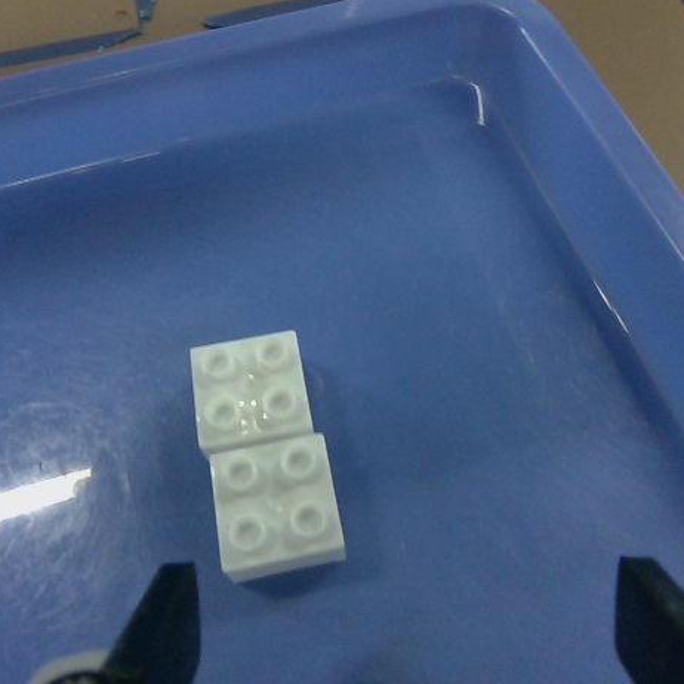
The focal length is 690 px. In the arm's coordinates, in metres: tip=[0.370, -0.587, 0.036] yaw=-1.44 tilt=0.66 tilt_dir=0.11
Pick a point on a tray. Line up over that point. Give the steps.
Tray: pixel (400, 176)
Spot straight below the gripper: (395, 602)
Gap right in the picture ≈ 0.009 m
Gap up in the picture ≈ 0.150 m
Picture right, in the arm's axes = (cos(yaw), sin(yaw)) = (cos(-1.44), sin(-1.44)) = (0.130, -0.991)
Picture up, in the arm's axes = (-sin(yaw), cos(yaw)) = (0.991, 0.130)
Move = gap right × picture right + gap up × picture up = 0.009 × (0.130, -0.991) + 0.150 × (0.991, 0.130) = (0.150, 0.011) m
New position = tip + move = (0.370, -0.587) + (0.150, 0.011) = (0.520, -0.576) m
Distance to move = √(0.150² + 0.011²) = 0.150 m
Lined up to begin with (within 0.02 m)? 0.150 ≥ 0.02, so no
